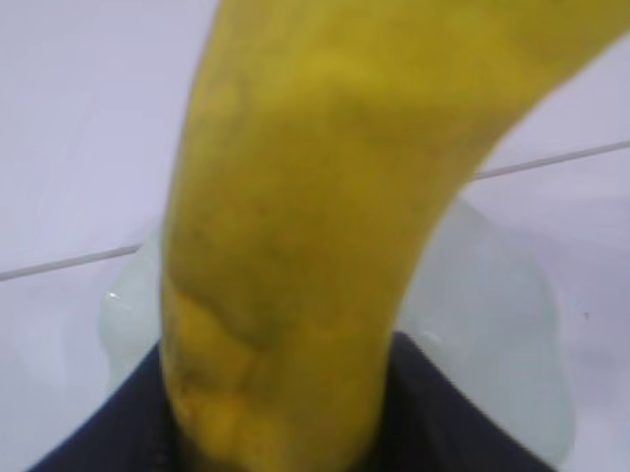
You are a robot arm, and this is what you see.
Question: whether point (91,128) is farther from the viewer than the pale green wavy plate seen at (490,336)
(1) Yes
(2) No
Answer: 1

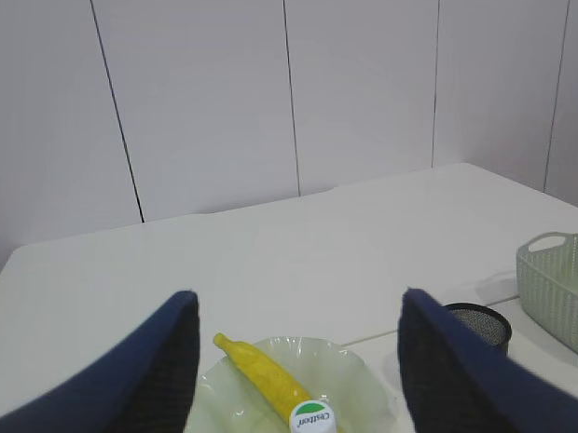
Question: whether the banana seen at (265,375) is farther from the viewer than point (522,145)
(1) Yes
(2) No
Answer: 2

